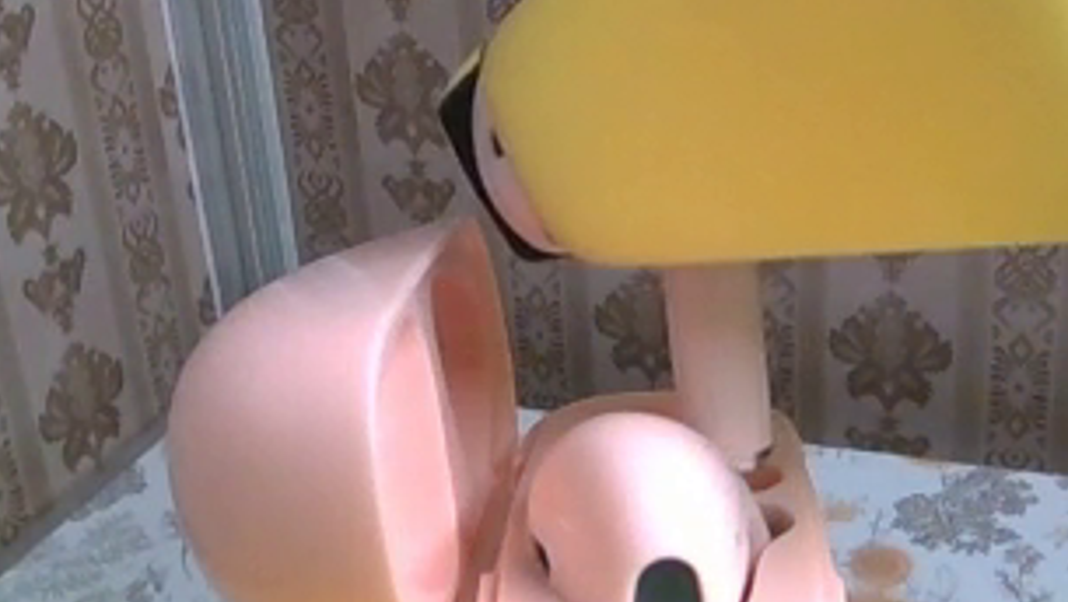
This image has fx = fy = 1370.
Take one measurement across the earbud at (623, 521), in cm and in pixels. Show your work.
Actual size ≈ 1.3 cm
Edges: (528, 488), (750, 565)
Size in pixels = √((750 - 528)² + (565 - 488)²) = 235 px
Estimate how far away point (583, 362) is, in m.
0.83
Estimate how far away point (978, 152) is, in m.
0.07
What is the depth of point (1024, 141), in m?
0.07
